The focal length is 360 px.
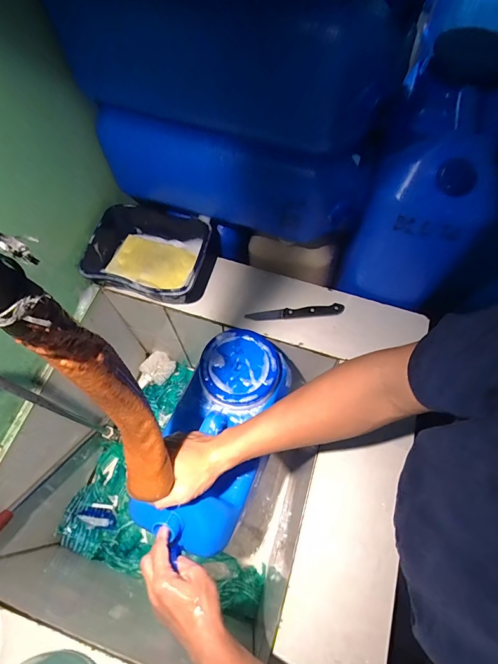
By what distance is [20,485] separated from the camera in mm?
668

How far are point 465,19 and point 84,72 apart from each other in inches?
33.50

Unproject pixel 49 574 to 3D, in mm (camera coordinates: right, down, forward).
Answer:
(-409, 499, 736)

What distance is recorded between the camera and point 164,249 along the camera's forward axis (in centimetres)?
67.5

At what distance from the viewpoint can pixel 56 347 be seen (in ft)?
0.758

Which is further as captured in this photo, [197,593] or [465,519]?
[197,593]

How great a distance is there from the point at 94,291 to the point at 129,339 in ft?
0.878

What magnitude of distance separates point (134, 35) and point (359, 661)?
2.780 feet

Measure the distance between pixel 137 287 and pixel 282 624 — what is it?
531 millimetres

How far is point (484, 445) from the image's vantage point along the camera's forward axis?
0.283 metres

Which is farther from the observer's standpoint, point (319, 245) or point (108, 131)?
point (319, 245)

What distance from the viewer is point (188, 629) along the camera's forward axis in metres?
0.395

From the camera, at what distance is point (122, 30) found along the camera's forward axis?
44.7cm

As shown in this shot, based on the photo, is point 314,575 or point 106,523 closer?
point 314,575

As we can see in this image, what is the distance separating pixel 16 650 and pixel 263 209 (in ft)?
2.631

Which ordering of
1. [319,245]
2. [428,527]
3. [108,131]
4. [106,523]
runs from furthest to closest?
[106,523], [319,245], [108,131], [428,527]

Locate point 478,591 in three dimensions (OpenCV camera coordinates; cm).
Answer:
(17.4, 19.7, 27.2)

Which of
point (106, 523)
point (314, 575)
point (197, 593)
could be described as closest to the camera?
point (197, 593)

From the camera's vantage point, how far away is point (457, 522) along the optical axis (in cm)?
31.5

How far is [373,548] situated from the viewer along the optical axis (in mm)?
510

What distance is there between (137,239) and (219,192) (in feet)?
0.664

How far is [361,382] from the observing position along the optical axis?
0.390 m

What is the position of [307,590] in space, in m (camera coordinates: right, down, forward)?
(0.080, 0.354, 0.492)
